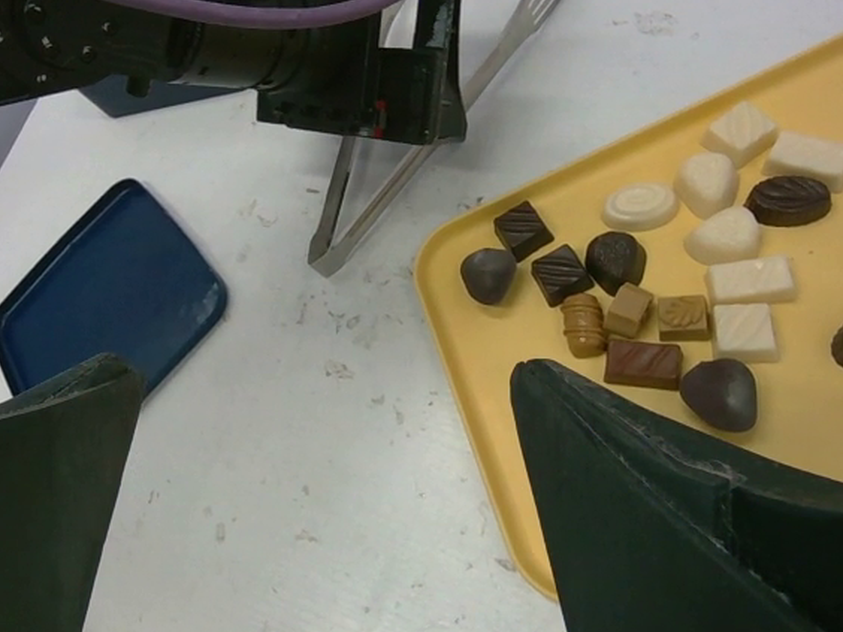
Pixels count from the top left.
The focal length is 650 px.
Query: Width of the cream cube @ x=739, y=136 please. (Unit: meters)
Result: 0.028 m.
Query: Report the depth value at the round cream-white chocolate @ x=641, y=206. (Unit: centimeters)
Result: 34.7 cm.
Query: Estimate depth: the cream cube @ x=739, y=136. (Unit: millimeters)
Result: 335 mm.
